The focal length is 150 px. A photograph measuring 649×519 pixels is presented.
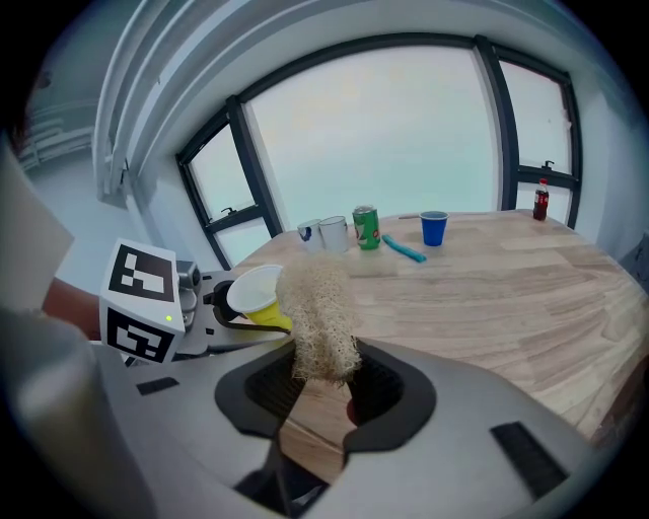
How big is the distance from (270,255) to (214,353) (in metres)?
0.48

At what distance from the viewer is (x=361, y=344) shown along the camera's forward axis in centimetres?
8.4

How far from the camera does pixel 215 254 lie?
1.51m

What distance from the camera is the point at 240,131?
77.1 cm

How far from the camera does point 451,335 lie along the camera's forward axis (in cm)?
15.7

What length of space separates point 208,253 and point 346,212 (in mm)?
1505

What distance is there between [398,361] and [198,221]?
6.318 feet

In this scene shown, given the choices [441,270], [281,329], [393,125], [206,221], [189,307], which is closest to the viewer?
[189,307]

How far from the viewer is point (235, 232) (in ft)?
4.35

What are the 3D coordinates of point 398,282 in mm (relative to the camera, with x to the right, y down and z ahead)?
(136, 38, 274)

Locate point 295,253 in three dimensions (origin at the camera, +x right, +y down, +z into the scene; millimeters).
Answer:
(-105, -29, 521)

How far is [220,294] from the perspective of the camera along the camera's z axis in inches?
6.52

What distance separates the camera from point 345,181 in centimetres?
88.9

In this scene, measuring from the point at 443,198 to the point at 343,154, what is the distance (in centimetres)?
66.7

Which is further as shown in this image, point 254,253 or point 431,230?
point 254,253

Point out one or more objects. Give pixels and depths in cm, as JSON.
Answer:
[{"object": "cup", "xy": [254, 295], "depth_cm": 17.8}, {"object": "scrubber", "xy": [318, 318], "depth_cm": 9.3}]

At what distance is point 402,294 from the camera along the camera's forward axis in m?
0.25

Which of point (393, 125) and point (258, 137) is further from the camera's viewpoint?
point (258, 137)
